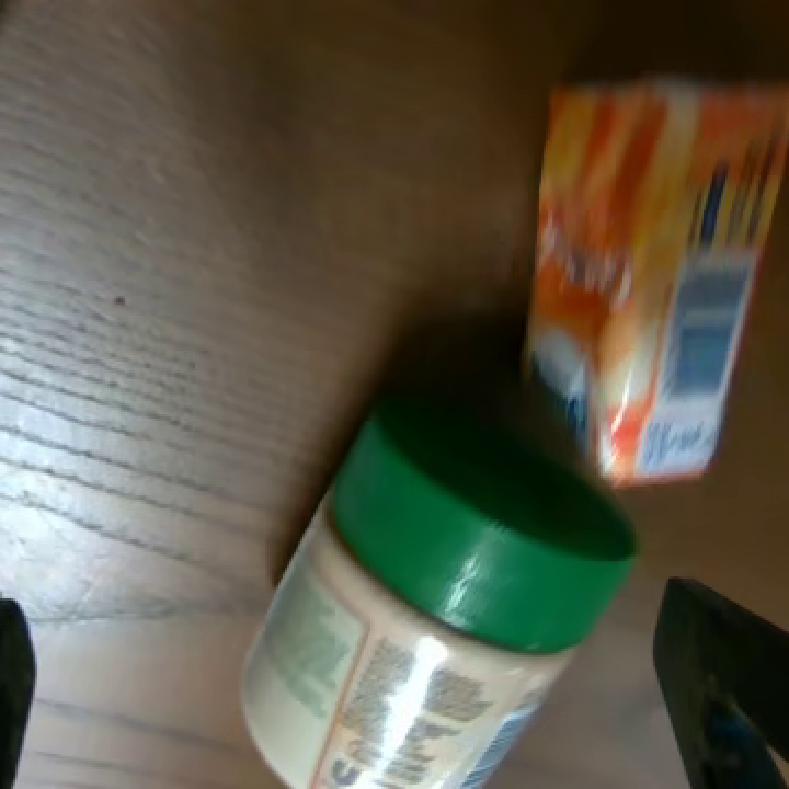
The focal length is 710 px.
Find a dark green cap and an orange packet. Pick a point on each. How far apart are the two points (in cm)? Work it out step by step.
Dark green cap: pixel (474, 524), depth ≈ 13.4 cm
Orange packet: pixel (665, 150), depth ≈ 12.0 cm
Difference across the image ≈ 7.2 cm
Depth difference = 13.4 - 12.0 = 1.4 cm
Distance = sqrt(difference across the image^2 + depth difference^2) = sqrt(7.2^2 + 1.4^2) = 7.3 cm
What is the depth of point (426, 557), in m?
0.14
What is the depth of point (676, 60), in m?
0.16
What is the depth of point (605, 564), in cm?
14.0
